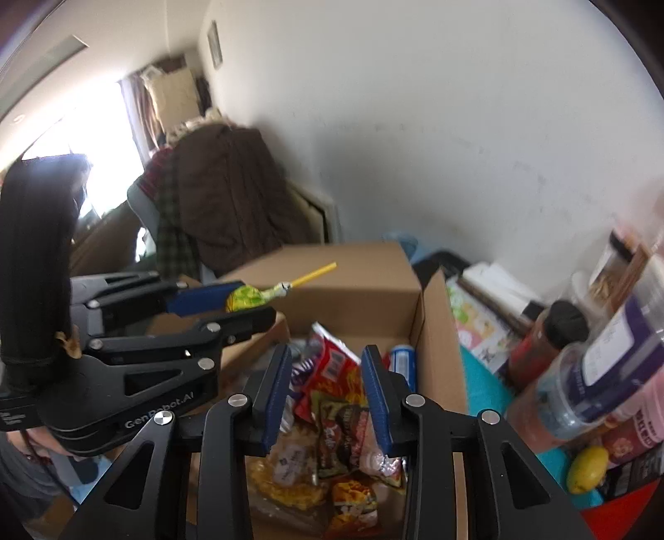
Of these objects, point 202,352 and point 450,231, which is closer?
point 202,352

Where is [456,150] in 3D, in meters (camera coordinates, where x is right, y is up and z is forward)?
(0.205, 0.211, 0.330)

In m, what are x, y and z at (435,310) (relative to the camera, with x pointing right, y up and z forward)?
(0.088, -0.022, 0.194)

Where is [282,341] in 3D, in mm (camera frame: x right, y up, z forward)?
(-43, -56, 238)

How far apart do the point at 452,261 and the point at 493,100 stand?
277mm

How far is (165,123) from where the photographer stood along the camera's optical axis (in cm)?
191.1

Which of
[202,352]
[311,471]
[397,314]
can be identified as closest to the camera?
[202,352]

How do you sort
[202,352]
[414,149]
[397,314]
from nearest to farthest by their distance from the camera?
1. [202,352]
2. [397,314]
3. [414,149]

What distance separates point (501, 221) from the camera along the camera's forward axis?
31.5cm

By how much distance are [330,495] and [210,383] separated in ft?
0.54

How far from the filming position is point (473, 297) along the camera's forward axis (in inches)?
13.25

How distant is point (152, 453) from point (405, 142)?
52.3cm

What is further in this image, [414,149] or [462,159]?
[414,149]

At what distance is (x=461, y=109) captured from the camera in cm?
27.7

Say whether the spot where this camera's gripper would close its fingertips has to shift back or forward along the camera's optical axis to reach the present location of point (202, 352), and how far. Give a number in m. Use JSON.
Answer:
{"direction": "back", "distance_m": 0.025}

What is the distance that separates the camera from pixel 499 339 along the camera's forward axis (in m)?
0.28

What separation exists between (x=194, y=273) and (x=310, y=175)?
0.51 meters

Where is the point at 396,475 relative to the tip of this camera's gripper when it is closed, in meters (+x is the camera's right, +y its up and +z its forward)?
(0.049, -0.103, 0.013)

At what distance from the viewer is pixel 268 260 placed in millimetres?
382

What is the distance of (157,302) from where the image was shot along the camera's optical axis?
0.436 feet

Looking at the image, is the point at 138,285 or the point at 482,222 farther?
the point at 482,222

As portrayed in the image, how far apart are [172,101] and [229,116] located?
1.11m

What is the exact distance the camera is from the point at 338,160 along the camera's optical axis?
0.65 m

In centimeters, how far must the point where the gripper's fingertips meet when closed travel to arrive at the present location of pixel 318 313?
15.0

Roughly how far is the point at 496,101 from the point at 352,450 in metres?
0.43

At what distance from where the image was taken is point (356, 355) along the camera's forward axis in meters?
0.28

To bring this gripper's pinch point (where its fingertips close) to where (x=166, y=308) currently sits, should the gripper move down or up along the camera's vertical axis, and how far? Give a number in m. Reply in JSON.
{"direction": "up", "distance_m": 0.021}
